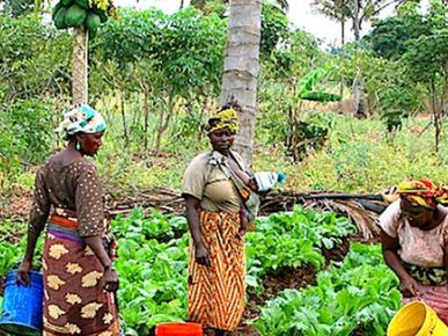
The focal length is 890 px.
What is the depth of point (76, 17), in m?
10.62
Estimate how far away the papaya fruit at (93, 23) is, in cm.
1078.5
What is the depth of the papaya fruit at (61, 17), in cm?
1078.9
